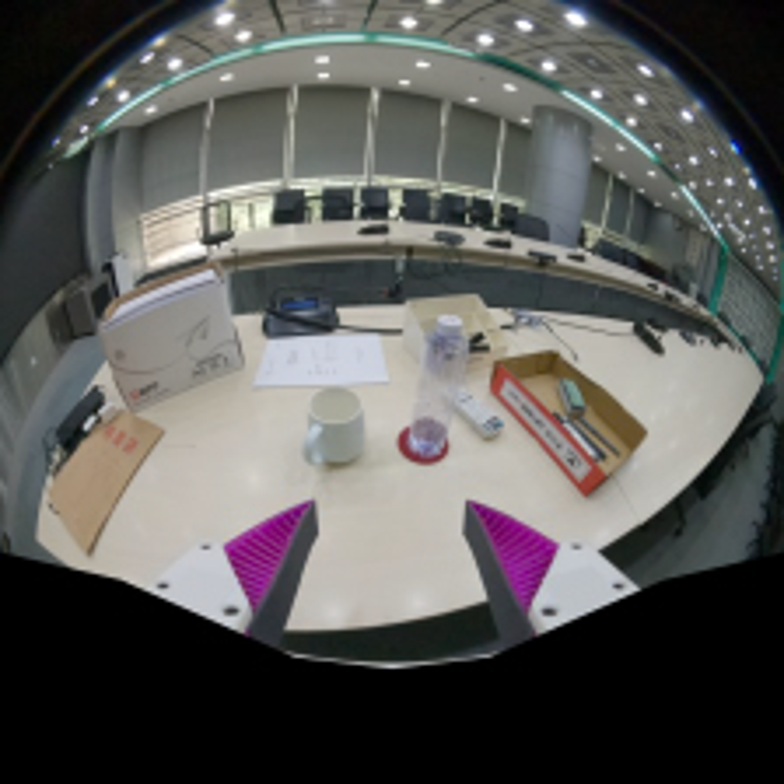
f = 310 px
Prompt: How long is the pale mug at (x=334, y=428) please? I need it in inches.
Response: 4.5

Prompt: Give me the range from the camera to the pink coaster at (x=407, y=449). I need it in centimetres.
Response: 51.4

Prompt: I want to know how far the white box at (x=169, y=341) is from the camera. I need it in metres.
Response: 0.498

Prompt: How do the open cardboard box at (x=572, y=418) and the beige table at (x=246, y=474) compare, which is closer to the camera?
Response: beige table

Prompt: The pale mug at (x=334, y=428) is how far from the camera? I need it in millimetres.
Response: 422

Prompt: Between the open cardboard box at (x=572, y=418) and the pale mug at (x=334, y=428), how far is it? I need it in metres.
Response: 0.508

